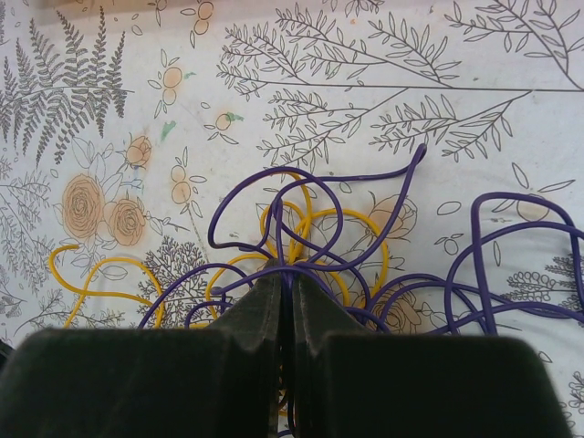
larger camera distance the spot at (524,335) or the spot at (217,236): spot at (217,236)
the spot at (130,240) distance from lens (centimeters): 19.8
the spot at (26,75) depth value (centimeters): 24.4
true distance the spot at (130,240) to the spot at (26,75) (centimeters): 15.2
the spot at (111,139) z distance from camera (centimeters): 20.6
